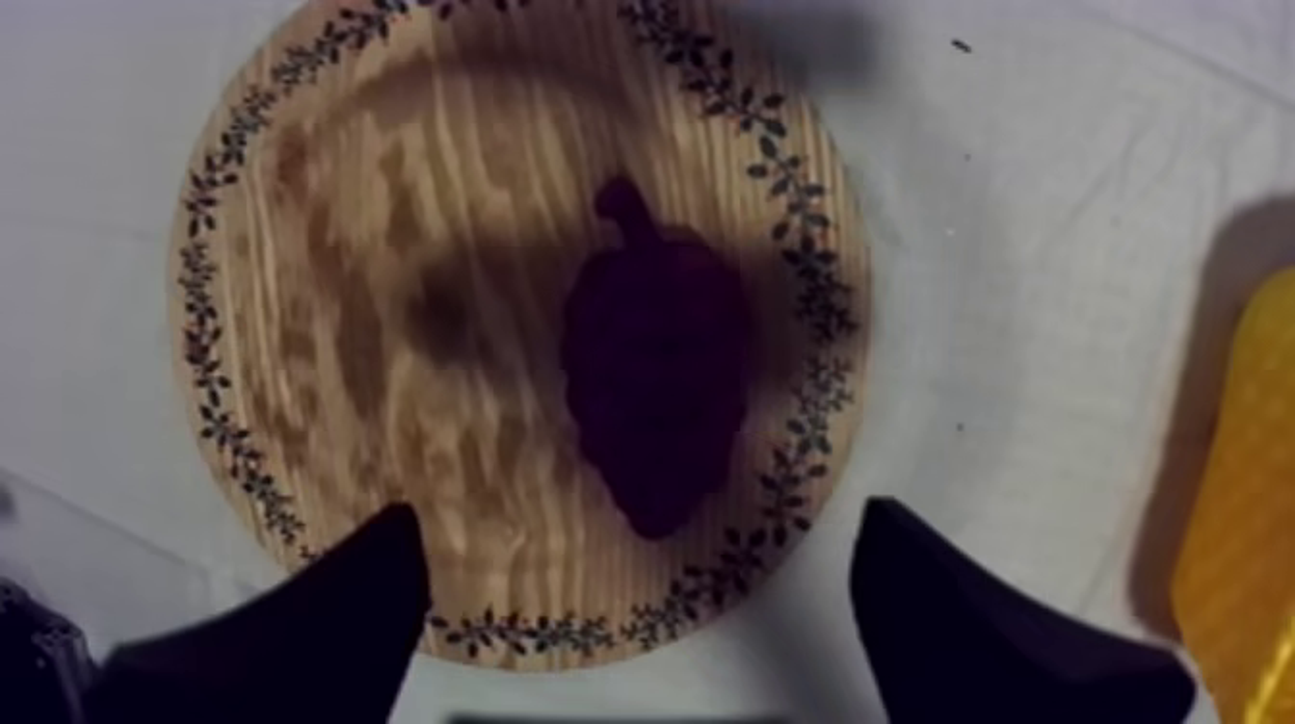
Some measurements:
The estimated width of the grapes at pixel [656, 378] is 63 millimeters.
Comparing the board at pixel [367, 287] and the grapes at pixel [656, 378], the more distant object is the board.
